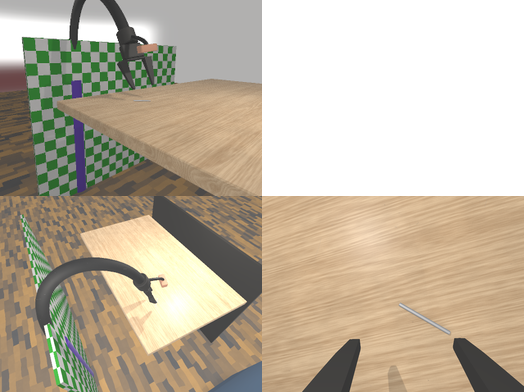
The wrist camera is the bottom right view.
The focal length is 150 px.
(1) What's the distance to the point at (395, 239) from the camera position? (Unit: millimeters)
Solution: about 170mm
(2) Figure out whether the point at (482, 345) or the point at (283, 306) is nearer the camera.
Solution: the point at (482, 345)
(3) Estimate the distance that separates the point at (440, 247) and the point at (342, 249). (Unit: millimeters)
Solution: about 114mm
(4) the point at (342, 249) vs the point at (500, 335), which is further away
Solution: the point at (342, 249)
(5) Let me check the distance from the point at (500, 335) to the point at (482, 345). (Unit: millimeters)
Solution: about 19mm
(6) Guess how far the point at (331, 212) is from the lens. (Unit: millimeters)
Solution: about 185mm
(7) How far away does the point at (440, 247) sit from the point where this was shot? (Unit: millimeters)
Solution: about 162mm
